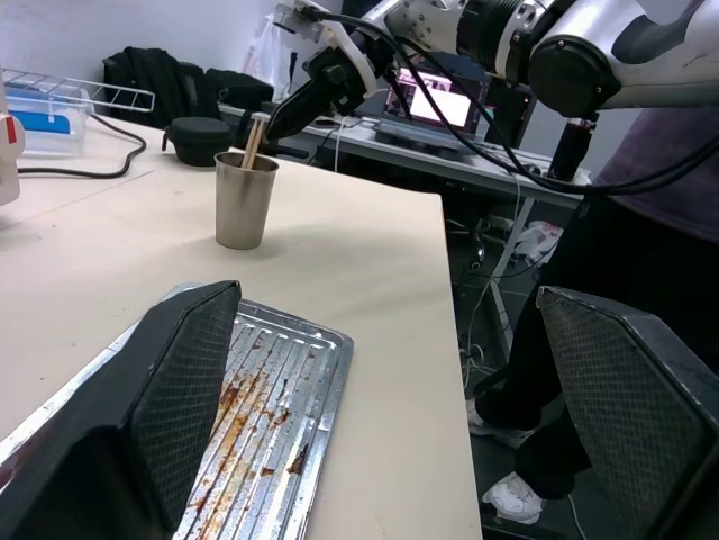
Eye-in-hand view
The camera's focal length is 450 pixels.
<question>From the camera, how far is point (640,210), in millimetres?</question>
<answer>727 millimetres.</answer>
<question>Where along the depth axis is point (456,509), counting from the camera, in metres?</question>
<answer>0.226 metres.</answer>
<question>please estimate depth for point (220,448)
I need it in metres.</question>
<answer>0.225 metres.</answer>
